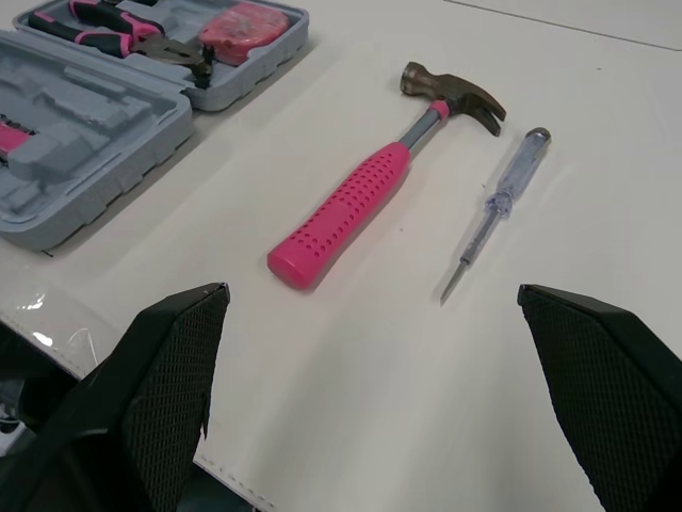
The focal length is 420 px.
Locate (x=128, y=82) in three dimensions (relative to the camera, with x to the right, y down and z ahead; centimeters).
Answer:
(-12.9, -10.6, 24.9)

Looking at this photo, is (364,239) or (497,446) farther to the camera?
(364,239)

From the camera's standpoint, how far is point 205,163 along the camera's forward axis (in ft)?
0.752

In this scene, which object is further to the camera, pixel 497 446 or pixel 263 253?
pixel 263 253

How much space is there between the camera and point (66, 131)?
22.7 centimetres

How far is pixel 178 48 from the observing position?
0.272 meters

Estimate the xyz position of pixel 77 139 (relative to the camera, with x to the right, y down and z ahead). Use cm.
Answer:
(-14.2, -6.4, 22.2)

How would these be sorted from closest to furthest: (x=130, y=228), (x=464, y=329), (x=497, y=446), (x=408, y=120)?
(x=497, y=446), (x=464, y=329), (x=130, y=228), (x=408, y=120)

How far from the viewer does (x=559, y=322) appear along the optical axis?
86 mm

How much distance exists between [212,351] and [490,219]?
15.2 centimetres

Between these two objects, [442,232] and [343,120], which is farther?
[343,120]

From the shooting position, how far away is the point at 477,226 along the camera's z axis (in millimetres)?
196

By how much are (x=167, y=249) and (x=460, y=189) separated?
0.145 meters

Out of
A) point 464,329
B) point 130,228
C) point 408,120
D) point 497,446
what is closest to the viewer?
point 497,446

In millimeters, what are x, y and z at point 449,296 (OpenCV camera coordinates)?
(44, 15, 176)

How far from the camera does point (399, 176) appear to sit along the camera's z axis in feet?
0.685

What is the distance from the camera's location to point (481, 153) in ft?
0.741

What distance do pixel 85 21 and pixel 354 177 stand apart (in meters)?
0.274

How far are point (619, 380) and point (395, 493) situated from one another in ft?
0.301

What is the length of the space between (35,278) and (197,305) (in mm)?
155

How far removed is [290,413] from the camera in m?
0.151

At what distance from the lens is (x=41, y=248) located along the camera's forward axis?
190mm

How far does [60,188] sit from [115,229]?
0.040 m
